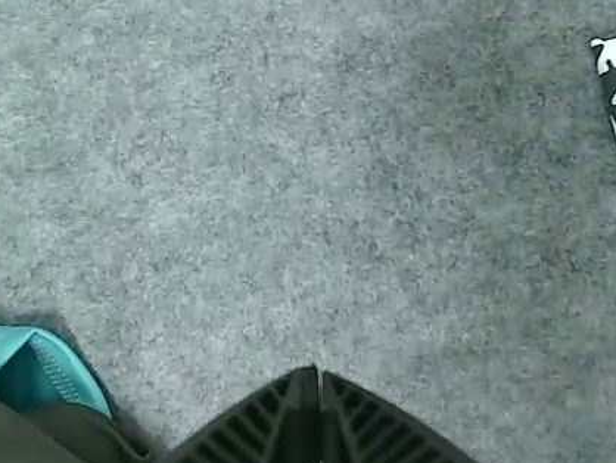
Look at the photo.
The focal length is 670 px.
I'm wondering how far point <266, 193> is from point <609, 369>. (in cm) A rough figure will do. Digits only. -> 15
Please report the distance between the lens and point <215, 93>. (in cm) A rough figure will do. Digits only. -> 24
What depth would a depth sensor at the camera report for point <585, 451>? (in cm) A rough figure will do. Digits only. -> 25
